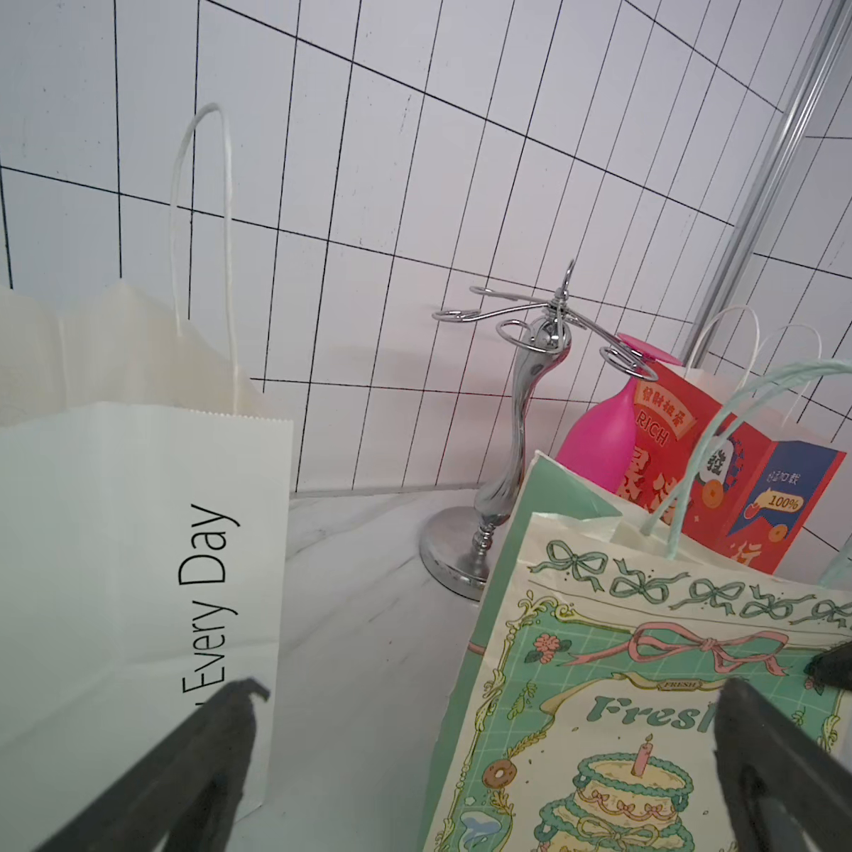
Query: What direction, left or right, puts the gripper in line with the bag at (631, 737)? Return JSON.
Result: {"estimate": "right"}
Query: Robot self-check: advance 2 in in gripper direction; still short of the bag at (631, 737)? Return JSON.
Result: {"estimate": true}
